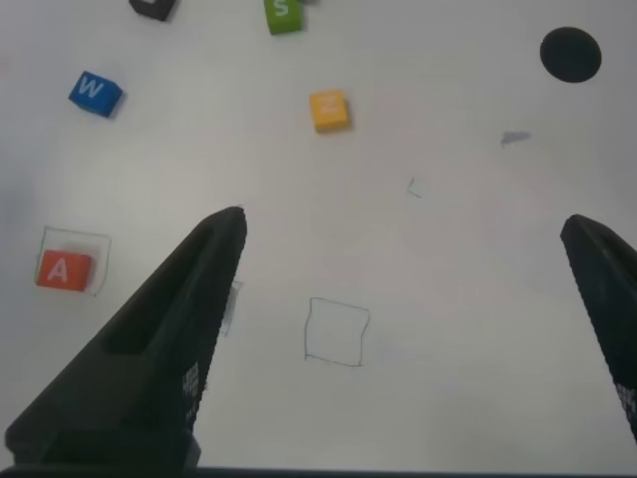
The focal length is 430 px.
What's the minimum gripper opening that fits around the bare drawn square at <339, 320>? Approximately 1.9 in.
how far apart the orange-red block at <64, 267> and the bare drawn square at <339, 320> Approximately 8.8 in.
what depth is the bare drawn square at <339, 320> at Approximately 13.9 in.
